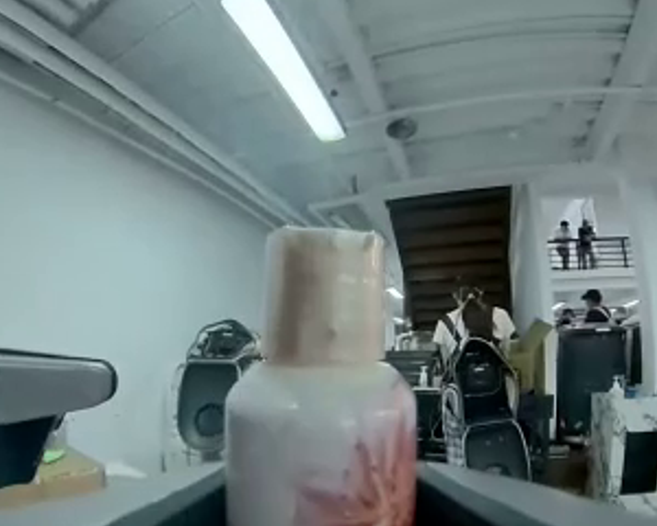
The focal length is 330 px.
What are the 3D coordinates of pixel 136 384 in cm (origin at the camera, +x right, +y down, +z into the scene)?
(-135.9, 83.9, 202.5)

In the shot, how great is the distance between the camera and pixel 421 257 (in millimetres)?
3908

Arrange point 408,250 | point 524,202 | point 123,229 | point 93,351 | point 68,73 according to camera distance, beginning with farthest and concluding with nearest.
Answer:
1. point 408,250
2. point 524,202
3. point 123,229
4. point 93,351
5. point 68,73

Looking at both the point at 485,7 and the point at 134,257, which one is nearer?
the point at 485,7

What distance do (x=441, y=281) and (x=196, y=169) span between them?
3.022 m

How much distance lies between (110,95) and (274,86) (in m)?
1.064

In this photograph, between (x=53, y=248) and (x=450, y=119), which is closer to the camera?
(x=53, y=248)

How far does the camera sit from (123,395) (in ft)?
6.255

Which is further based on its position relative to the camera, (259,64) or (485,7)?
(259,64)

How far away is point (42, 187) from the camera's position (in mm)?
1575

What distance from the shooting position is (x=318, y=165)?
124.14 inches

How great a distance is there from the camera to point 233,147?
285.5 cm

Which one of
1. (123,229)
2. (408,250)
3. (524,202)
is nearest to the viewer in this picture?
(123,229)

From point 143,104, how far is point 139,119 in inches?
5.87

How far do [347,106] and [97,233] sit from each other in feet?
6.441

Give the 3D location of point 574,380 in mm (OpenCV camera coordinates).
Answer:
(2052, 930, 2251)

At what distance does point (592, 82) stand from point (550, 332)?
1881mm

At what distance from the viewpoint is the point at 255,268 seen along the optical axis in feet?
11.524

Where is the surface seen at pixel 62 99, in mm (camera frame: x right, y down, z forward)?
(-1607, -1034, 1595)

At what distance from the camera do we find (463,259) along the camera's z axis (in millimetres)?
3726

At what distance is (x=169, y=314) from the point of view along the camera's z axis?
2392 millimetres

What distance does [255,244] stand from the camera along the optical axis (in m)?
3.537

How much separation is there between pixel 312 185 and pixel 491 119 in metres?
1.889
